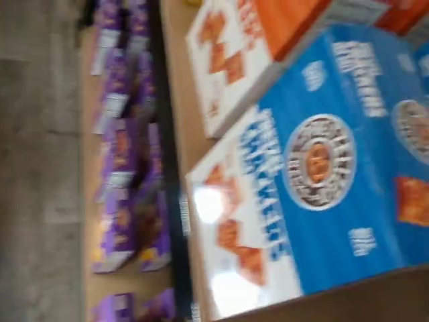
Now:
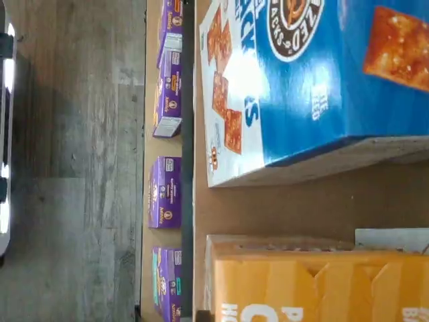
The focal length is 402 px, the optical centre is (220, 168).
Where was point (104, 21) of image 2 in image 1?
[37, 163]
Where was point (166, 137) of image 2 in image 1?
[108, 273]
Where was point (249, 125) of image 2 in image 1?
[275, 260]
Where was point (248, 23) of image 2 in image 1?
[264, 178]
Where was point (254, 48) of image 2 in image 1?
[276, 198]
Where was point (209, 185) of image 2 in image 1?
[217, 319]
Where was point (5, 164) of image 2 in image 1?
out of view
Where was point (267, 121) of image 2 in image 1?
[302, 256]
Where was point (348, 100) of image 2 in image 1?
[394, 241]
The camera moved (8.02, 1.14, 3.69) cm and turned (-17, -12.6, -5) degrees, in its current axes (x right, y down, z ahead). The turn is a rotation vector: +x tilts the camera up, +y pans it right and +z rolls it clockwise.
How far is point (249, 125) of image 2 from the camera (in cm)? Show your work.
Same point in image 1: (275, 260)
Lens distortion: small
With the camera's turn undone = (275, 260) rotated by (17, 12.6, 5) degrees = (364, 149)
Parallax in x = 364 - 249 = 115 px
Pixels from centre = 364 - 220 = 144 px
Depth = (focal length * move right - pixels from centre * move ahead) / parallax = (402 * 8.02 - 144 * 3.69) / 115 = (3224.04 - 531.36) / 115 = 2692.68 / 115 = 23.4 cm
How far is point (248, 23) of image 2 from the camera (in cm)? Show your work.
Same point in image 1: (264, 178)
Lens distortion: small
With the camera's turn undone = (264, 178) rotated by (17, 12.6, 5) degrees = (366, 61)
Parallax in x = 366 - 248 = 118 px
Pixels from centre = 366 - 220 = 146 px
Depth = (focal length * move right - pixels from centre * move ahead) / parallax = (402 * 8.02 - 146 * 3.69) / 118 = (3224.04 - 538.74) / 118 = 2685.3 / 118 = 22.8 cm
